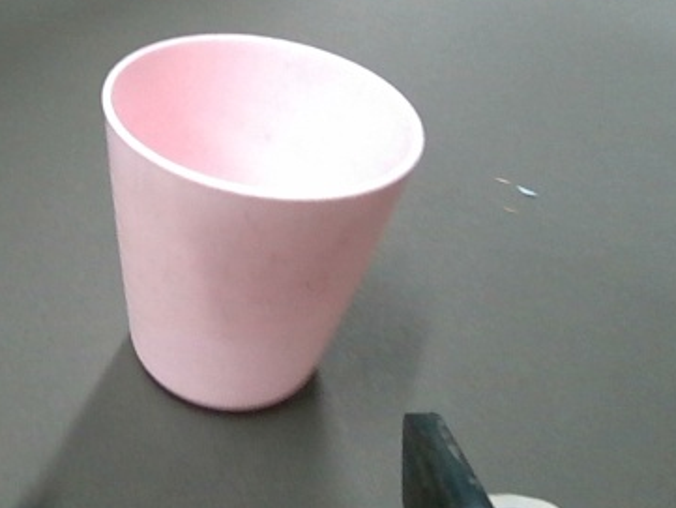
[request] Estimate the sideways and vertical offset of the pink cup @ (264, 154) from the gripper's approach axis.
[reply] Go 1.7 cm to the right and 6.8 cm up.
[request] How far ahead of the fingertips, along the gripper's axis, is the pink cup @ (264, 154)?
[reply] 4.8 cm in the pointing direction.
